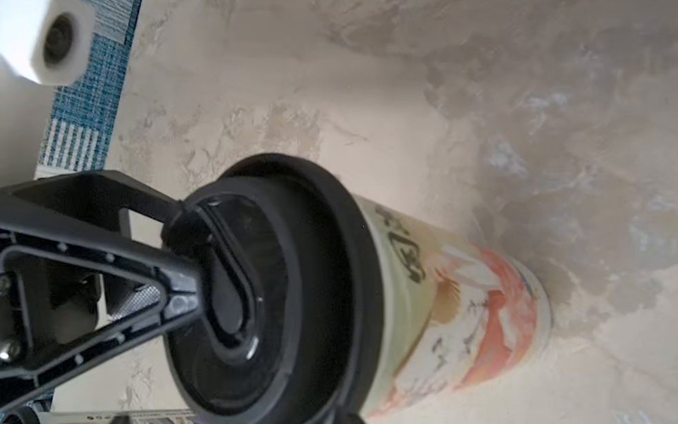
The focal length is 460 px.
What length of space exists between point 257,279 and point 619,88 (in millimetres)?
217

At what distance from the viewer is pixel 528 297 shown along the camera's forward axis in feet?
0.80

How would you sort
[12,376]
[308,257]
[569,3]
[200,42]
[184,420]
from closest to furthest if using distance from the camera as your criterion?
1. [308,257]
2. [12,376]
3. [569,3]
4. [184,420]
5. [200,42]

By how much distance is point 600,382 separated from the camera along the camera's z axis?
0.25 meters

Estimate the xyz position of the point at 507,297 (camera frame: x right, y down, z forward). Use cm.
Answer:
(6.8, 3.3, 22.1)

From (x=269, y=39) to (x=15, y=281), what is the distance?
348 mm

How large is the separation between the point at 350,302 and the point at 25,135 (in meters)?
0.15

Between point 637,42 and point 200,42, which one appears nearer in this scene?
point 637,42

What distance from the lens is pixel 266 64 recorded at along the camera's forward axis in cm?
44.0

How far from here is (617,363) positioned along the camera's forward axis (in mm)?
251

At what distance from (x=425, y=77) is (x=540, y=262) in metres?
0.13

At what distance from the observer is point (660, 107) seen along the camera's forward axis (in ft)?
0.83

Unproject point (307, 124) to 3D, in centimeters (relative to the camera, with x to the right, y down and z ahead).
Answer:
(-3.0, -6.9, 39.4)

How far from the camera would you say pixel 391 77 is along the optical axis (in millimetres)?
348

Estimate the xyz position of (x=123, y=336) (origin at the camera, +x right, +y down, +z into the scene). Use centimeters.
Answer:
(-8.0, 4.4, 16.3)

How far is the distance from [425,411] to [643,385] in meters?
0.11

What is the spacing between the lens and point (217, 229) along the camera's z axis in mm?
142

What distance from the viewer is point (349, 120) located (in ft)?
1.21

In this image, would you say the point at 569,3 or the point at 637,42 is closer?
the point at 637,42

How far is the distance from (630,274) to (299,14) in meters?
0.31

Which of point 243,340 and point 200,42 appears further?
point 200,42

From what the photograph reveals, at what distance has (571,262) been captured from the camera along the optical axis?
0.27 metres

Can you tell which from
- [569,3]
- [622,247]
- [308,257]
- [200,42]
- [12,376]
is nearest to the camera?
[308,257]
